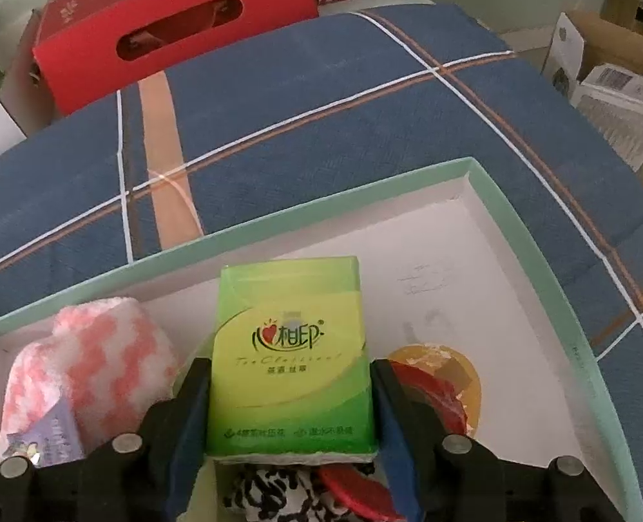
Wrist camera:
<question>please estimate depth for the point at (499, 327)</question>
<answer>17.3 centimetres</answer>
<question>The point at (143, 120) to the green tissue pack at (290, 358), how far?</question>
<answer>25.0 centimetres</answer>
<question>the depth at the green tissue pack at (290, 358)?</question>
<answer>10.8 centimetres</answer>
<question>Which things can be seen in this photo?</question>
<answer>There is a green packet, a pink and white fuzzy cloth, a shallow tray with a pale rim, a red box with a handle hole, some other boxes and black gripper jaws.</answer>
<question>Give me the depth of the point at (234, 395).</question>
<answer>10.4 centimetres</answer>
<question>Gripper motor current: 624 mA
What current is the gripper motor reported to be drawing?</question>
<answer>The gripper motor is drawing 624 mA.</answer>
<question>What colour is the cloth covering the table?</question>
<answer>Dark blue with white and brown stripes</answer>
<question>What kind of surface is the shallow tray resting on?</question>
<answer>A table covered with a striped cloth</answer>
